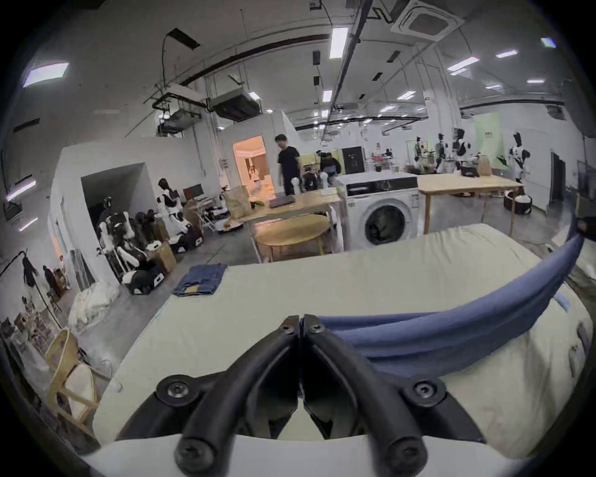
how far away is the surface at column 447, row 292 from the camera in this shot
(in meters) 0.461 meters.
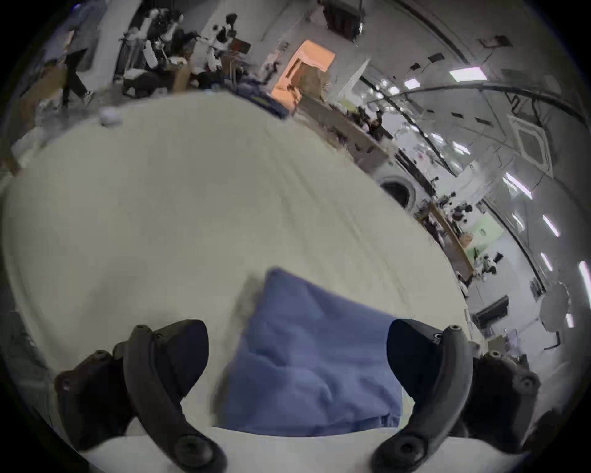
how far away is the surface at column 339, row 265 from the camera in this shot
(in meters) 0.299 meters.
